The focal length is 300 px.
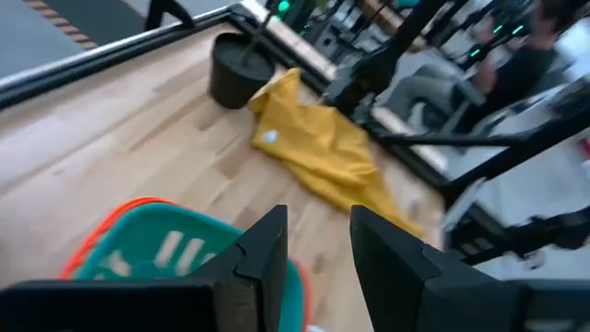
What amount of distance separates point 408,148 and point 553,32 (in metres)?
1.351

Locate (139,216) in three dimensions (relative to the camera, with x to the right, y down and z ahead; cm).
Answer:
(-16.4, 5.0, 31.1)

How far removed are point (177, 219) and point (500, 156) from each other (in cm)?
70.1

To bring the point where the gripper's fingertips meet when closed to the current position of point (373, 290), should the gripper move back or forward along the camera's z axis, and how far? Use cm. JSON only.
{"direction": "back", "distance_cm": 2.6}

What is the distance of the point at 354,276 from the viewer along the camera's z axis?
512 millimetres

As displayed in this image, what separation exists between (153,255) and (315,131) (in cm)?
41.4

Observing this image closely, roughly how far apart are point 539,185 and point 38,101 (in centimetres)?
473.9

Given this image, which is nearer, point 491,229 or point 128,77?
point 128,77

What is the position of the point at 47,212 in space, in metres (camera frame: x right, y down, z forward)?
(-0.289, 0.051, 0.342)

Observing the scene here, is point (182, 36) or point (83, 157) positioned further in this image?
point (182, 36)

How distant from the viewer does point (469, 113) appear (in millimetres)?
1891

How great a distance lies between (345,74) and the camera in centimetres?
84.3

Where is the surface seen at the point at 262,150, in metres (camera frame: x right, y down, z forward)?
(-0.065, -0.034, 0.565)

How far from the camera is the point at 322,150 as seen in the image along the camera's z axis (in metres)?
0.619

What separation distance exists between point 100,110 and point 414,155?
2.360 feet

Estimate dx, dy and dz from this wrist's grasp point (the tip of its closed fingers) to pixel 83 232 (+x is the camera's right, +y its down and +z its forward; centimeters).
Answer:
(-26.2, 5.7, 24.0)

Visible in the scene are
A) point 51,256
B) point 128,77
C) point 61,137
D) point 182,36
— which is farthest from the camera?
point 182,36

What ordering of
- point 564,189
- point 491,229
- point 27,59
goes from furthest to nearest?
point 564,189 > point 27,59 > point 491,229

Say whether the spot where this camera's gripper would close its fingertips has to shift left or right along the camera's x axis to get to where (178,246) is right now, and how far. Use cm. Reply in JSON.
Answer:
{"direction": "left", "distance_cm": 15.8}

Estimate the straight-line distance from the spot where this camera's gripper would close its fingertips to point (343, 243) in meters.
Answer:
0.452

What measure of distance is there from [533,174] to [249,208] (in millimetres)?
4578

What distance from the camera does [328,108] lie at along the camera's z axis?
0.701m

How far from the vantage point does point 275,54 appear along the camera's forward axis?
75.8cm

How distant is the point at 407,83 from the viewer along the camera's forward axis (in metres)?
2.154

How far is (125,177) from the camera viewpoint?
0.410 meters

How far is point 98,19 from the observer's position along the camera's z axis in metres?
1.633

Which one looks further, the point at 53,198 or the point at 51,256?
the point at 53,198
